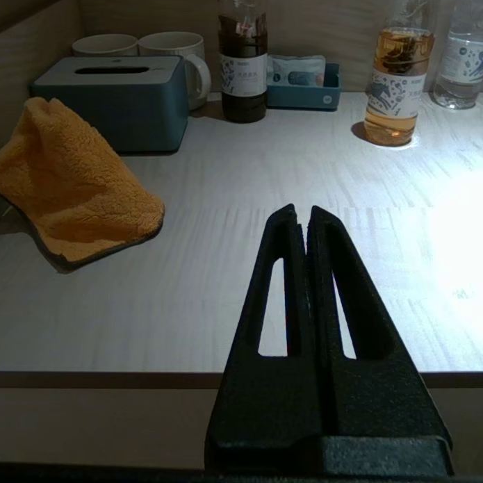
**Is the orange fleece cloth at <58, 172>'s width bigger than 300 mm?
Options: Yes | No**
No

**What's the range from the camera to the orange fleece cloth at <58, 172>?
Options: 728 mm | 1333 mm | 398 mm**
398 mm

